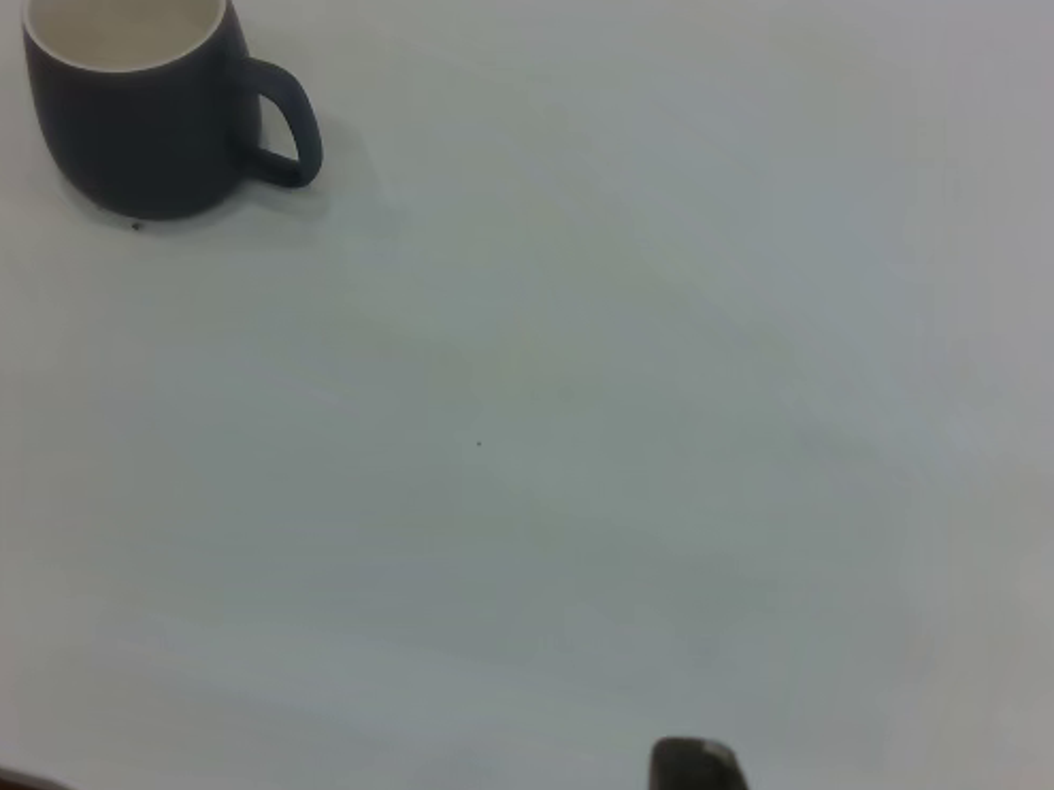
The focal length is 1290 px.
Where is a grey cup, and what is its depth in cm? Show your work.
Position in the image: (145, 92)
Edges: (37, 110), (248, 52)
Size in the image = sqrt((248 - 37)^2 + (110 - 52)^2) = 219 px
Real size ≈ 9.0 cm
Depth = focal length * real size / size in the image = 1290 * 9.0 / 219 = 53.0 cm
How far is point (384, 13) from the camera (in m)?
0.643
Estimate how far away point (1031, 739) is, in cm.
47.6
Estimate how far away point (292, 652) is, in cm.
48.1
